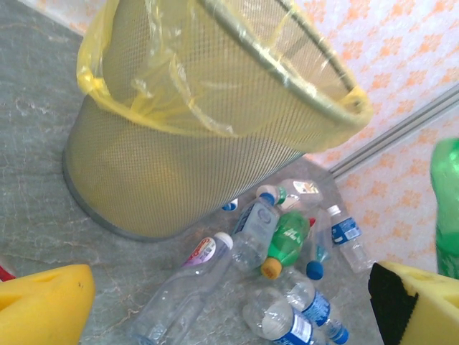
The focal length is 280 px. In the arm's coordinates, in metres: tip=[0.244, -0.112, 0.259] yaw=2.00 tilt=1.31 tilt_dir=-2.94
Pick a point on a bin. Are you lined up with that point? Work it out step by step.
Bin: pixel (215, 122)
Spot straight below the gripper: below the picture
Gap right in the picture ≈ 0.010 m
Gap up in the picture ≈ 0.124 m
Picture right, in the arm's axes = (cos(yaw), sin(yaw)) = (cos(2.00), sin(2.00)) = (-0.416, 0.909)
Picture up, in the arm's axes = (-sin(yaw), cos(yaw)) = (-0.909, -0.416)
Move = gap right · picture right + gap up · picture up = 0.010 · (-0.416, 0.909) + 0.124 · (-0.909, -0.416) = (-0.117, -0.042) m
New position = tip + move = (0.244, -0.112) + (-0.117, -0.042) = (0.127, -0.154) m
Distance to move = √((-0.117)² + (-0.042)²) = 0.124 m
Lined up (within 0.02 m)? 0.124 ≥ 0.02, so no
